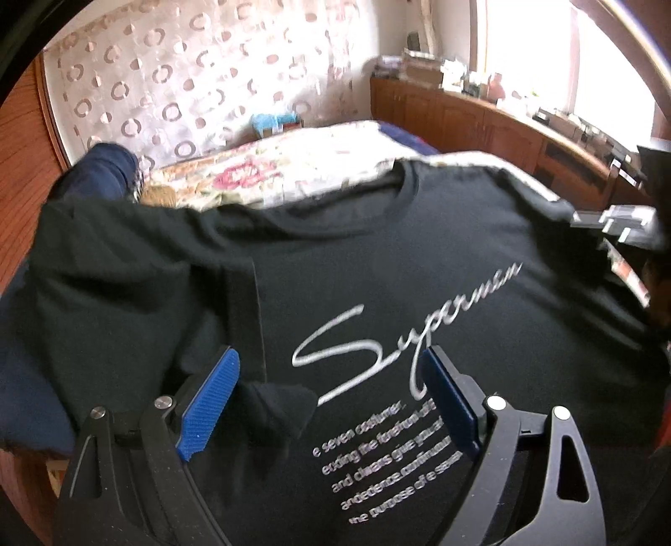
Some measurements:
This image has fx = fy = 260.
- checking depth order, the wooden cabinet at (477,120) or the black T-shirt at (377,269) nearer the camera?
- the black T-shirt
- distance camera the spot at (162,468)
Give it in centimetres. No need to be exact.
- 4 centimetres
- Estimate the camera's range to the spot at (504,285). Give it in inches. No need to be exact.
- 7 inches
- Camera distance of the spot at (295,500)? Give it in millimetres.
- 88 millimetres
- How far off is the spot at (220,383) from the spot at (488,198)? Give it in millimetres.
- 301 millimetres
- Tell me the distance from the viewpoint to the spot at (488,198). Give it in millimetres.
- 243 millimetres
